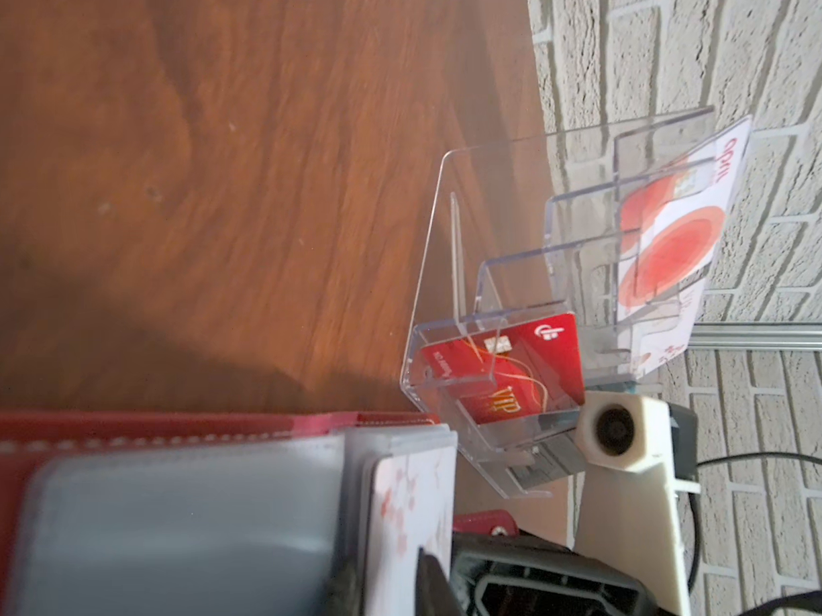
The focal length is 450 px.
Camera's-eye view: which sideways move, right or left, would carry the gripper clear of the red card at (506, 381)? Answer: left
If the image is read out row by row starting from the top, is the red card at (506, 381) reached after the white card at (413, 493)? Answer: no
